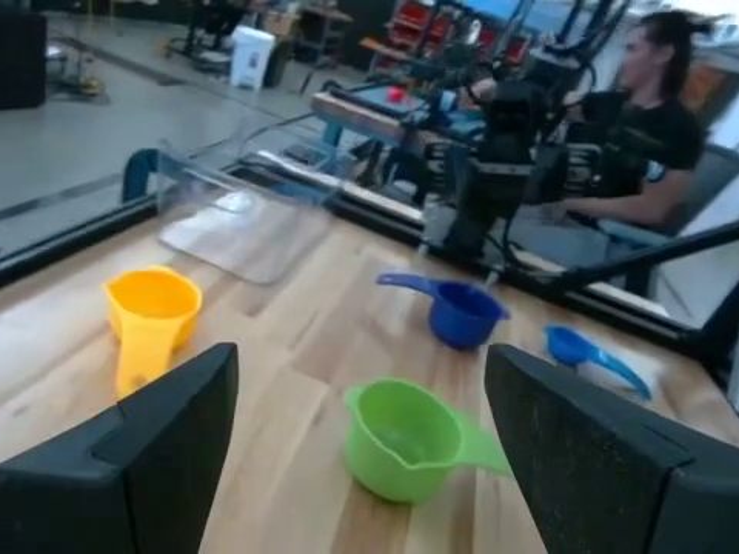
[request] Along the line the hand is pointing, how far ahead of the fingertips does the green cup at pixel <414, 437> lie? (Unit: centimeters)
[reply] ~21.9 cm
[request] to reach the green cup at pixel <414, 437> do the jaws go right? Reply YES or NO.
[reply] YES
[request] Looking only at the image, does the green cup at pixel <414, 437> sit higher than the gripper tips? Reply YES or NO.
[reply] NO
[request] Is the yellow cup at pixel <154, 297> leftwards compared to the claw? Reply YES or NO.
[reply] YES
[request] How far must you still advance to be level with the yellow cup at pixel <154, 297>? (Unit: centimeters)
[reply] ~29.4 cm
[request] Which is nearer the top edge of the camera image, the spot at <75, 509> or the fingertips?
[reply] the fingertips
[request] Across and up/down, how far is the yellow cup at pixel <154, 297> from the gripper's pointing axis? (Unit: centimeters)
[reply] 15.4 cm left; 10.2 cm down
